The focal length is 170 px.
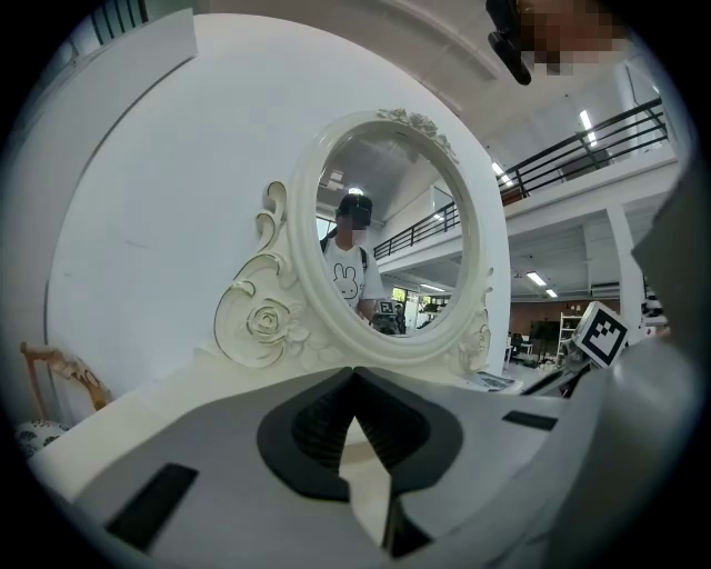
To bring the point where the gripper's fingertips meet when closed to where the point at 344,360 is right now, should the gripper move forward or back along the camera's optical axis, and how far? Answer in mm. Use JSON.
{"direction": "forward", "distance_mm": 161}

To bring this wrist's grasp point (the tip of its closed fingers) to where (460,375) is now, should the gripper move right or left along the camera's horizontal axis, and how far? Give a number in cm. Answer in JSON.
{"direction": "right", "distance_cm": 26.6}

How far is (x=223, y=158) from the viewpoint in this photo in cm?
22.9

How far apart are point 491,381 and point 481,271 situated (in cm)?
29.4

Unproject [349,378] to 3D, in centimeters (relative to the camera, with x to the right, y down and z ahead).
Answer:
(-0.3, 5.9, 9.4)

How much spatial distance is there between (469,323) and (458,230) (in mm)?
283

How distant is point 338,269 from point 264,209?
165 millimetres

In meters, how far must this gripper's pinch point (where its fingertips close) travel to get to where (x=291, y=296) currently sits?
0.178

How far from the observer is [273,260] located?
24.1 centimetres

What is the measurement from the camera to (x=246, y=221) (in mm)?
238

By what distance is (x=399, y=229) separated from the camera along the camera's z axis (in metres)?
0.390

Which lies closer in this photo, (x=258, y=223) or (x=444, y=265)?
(x=258, y=223)

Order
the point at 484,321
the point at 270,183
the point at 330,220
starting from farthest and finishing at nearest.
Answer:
the point at 484,321 → the point at 330,220 → the point at 270,183

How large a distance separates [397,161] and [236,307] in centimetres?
51.5

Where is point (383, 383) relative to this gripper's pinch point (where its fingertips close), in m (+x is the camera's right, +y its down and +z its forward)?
(0.008, 0.001, -0.030)

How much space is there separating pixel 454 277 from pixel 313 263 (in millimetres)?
388

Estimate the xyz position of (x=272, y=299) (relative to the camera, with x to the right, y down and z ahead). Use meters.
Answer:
(-0.121, 0.027, 0.235)

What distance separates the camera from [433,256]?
41.9cm

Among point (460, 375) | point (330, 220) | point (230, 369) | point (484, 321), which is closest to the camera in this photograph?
point (230, 369)

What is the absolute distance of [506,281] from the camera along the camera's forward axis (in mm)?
571

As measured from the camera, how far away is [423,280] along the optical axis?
396 millimetres

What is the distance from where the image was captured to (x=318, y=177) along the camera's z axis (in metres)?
0.270

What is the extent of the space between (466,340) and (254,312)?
0.472 metres

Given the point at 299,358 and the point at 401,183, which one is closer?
the point at 299,358

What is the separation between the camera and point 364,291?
1.080 feet

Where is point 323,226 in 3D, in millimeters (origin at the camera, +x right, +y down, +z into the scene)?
(-57, -104, 304)

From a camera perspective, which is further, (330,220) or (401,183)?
(401,183)
